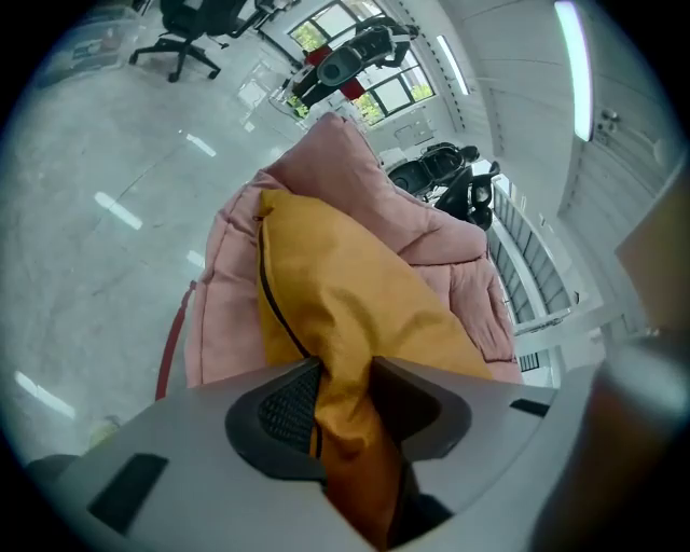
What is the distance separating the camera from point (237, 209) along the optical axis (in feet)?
0.69

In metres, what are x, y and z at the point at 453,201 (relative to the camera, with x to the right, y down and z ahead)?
(0.498, -0.352, 0.626)

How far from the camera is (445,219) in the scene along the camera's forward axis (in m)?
0.46

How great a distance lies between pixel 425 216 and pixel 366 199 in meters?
0.24

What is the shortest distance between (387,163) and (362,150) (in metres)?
1.96

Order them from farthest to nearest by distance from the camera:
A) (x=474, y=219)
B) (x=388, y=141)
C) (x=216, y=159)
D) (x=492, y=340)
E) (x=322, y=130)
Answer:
(x=388, y=141) → (x=474, y=219) → (x=216, y=159) → (x=492, y=340) → (x=322, y=130)

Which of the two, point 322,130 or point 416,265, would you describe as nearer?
point 322,130

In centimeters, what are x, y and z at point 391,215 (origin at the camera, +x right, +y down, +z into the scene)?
(11.3, -15.0, 36.7)

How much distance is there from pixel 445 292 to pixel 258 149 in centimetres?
128.7

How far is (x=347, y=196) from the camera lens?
28.9 centimetres

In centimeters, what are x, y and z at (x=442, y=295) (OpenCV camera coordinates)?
(31.0, 5.7, 46.8)

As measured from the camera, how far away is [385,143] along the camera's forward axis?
135.56 inches

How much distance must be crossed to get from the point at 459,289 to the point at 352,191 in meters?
0.44

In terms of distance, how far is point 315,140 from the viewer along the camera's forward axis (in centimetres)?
22.7

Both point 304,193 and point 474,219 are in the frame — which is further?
point 474,219

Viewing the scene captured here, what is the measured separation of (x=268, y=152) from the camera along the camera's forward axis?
888 millimetres

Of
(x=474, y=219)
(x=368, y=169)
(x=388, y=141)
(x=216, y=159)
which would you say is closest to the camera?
(x=368, y=169)

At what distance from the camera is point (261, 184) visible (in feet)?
0.81

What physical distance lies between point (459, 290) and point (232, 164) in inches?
45.63

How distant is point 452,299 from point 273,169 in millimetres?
583

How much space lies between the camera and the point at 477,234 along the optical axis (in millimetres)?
492

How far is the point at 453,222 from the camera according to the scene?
466 millimetres

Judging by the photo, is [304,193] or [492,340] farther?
[492,340]
